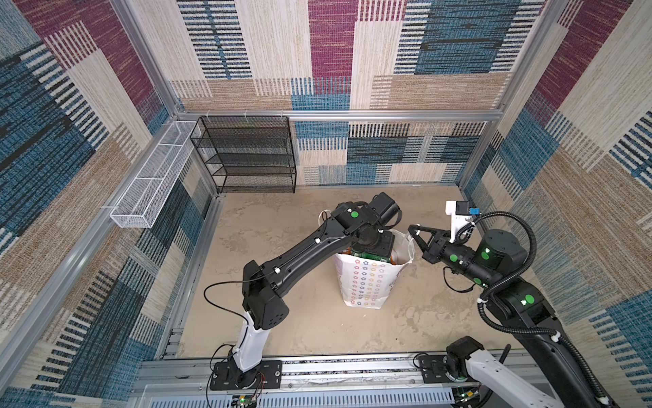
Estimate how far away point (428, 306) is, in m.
0.879
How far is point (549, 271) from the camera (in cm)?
78.9
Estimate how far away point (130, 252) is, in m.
0.733
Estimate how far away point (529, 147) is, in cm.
85.6
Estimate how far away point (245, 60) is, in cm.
82.8
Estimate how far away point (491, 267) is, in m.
0.477
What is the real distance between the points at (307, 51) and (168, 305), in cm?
97.4
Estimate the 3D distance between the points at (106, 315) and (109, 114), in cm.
51.5
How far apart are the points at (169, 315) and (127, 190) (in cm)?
47.0
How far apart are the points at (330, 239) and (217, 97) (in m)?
0.741
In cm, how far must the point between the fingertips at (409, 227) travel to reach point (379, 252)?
10.1
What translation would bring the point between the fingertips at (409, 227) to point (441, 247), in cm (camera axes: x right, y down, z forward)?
3.7, 3.5, -9.9
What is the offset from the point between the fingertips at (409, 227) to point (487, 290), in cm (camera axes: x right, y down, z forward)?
9.7, 10.8, -15.5
